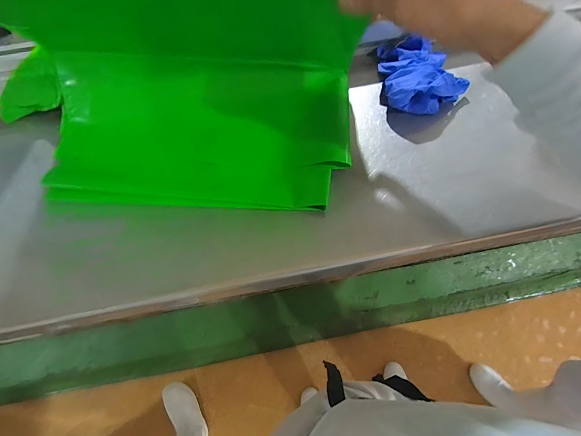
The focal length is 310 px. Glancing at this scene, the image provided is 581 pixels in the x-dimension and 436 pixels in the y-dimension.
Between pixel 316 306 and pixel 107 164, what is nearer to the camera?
pixel 107 164

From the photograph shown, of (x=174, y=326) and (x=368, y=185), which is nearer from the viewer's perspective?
(x=368, y=185)

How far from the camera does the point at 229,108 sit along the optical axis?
37.5cm

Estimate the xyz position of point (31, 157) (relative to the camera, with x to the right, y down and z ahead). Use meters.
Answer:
(-0.317, -0.074, 0.379)

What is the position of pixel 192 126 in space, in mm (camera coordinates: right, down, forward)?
(-120, -112, 378)

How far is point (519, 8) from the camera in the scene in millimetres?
202

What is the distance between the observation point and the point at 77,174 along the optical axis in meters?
0.347

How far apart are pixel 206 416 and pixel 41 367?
0.625m

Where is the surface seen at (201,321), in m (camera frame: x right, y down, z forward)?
(-0.329, 0.384, 1.144)

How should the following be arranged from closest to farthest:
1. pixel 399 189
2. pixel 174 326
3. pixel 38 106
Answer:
pixel 399 189
pixel 38 106
pixel 174 326

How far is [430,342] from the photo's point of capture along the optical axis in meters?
1.286

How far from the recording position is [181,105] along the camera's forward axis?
38.0 cm

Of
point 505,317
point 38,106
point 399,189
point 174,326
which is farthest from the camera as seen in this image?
point 505,317

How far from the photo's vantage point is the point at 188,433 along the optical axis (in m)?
1.066

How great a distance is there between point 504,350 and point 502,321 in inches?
4.51

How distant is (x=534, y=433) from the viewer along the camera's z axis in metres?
0.201

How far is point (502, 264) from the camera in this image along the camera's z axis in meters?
1.254

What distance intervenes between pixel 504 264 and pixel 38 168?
4.899 ft

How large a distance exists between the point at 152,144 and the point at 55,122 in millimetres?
147

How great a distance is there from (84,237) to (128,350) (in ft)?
3.635

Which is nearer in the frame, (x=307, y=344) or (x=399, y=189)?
(x=399, y=189)

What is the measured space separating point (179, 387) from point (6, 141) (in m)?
1.034

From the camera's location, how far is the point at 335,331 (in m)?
1.311
